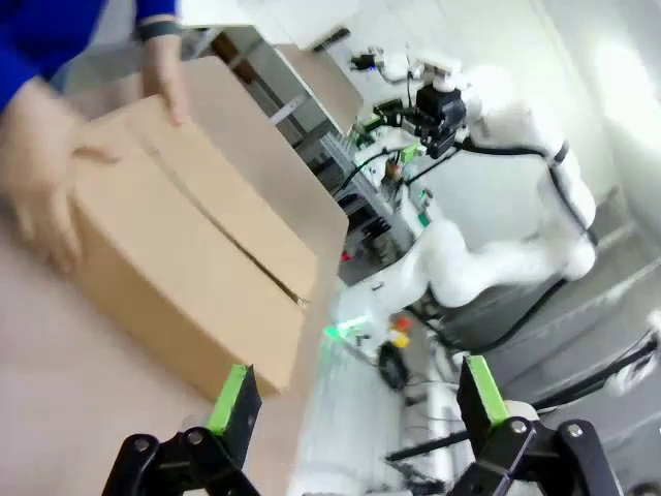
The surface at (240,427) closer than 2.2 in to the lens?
No.
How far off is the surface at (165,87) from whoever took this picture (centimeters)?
44.7 cm.
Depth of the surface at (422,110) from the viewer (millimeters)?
588 mm.
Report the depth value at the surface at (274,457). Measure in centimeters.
44.9 cm.
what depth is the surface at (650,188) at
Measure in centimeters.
229.7 cm.
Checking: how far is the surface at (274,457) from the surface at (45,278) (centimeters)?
36.0 cm.
